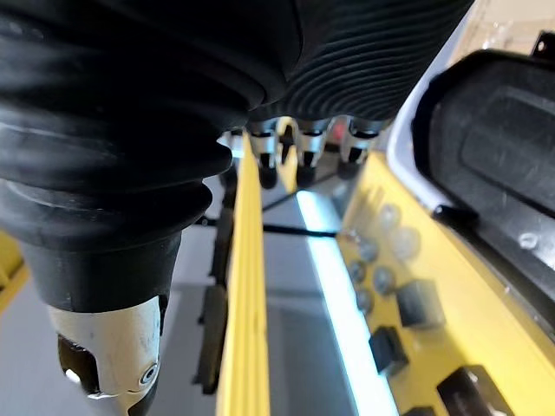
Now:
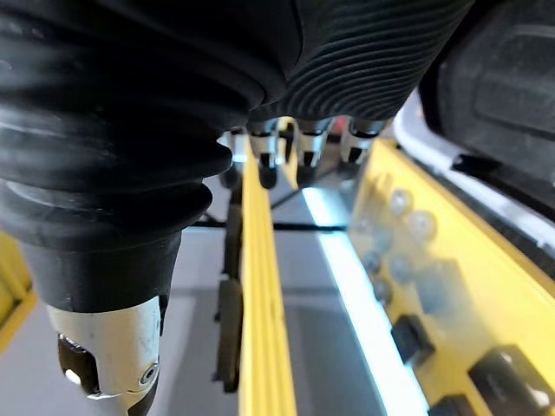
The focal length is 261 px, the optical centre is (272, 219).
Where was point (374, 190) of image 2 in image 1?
[365, 201]
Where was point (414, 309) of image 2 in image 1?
[392, 322]
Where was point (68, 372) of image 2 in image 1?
on the gripper
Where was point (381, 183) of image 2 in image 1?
[372, 195]
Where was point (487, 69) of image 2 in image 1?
[476, 122]
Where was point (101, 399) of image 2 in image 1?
on the gripper
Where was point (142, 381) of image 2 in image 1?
on the gripper
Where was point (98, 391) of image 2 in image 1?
on the gripper
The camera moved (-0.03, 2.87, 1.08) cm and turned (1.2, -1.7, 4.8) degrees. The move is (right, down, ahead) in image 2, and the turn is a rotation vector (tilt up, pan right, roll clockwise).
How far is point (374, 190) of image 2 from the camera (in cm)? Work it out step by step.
Match in image 1: (365, 201)
Lens distortion: small
Without the rotation = (365, 201) rotated by (-1.2, 1.7, -4.8) degrees = (372, 198)
Shift in y = 198 - 190 = 8 px, too small to triangulate
Depth by eye ≈ 89.1 cm
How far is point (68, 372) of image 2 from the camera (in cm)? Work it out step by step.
Match in image 1: it moves with the camera, so can't triangulate
Depth by eye ≈ 6.9 cm
